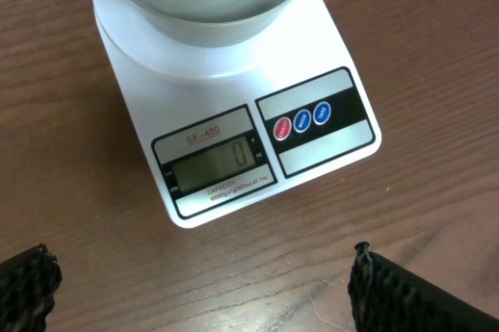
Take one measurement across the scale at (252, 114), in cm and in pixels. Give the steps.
True size ≈ 15.0 cm
Edge pixels: (129, 112), (336, 29)
Apparent size = √((336 − 129)² + (112 − 29)²) = 223 px
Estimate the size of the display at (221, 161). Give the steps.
True size ≈ 5.1 cm
Edge pixels: (177, 179), (250, 150)
Apparent size = √((250 − 177)² + (179 − 150)²) = 79 px
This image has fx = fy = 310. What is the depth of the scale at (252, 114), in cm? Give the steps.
Depth = focal length × true size / apparent size = 310 × 15.0 / 223 = 20.9 cm
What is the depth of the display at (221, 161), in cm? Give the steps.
Depth = focal length × true size / apparent size = 310 × 5.1 / 79 = 20.0 cm
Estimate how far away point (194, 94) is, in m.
0.20
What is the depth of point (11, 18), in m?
0.23
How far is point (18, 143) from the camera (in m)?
0.22
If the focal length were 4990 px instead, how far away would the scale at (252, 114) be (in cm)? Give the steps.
Depth = focal length × true size / apparent size = 4990 × 15.0 / 223 = 335.7 cm
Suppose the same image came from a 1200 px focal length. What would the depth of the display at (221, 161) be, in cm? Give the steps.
Depth = focal length × true size / apparent size = 1200 × 5.1 / 79 = 77.5 cm
